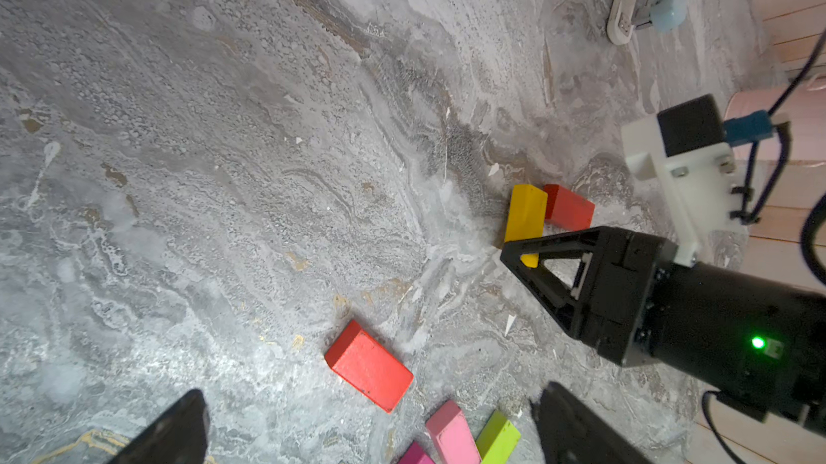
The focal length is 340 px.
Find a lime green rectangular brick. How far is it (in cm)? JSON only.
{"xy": [500, 435], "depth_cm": 28.7}
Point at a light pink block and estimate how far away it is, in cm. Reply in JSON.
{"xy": [447, 425], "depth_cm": 25.6}
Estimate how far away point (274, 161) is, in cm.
18.7
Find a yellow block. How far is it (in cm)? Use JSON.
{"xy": [527, 207], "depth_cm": 27.0}
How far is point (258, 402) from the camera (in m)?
0.199
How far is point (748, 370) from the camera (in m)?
0.147
